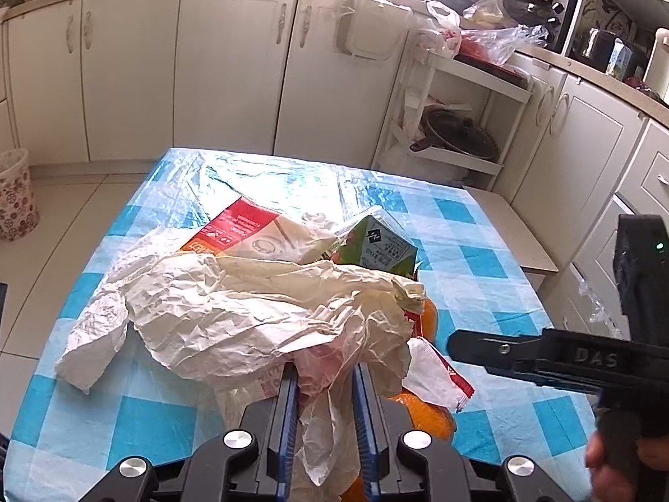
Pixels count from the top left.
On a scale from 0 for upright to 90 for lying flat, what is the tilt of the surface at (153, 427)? 90°
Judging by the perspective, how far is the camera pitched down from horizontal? 37°
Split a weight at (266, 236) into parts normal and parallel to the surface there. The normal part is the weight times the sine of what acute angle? 69°
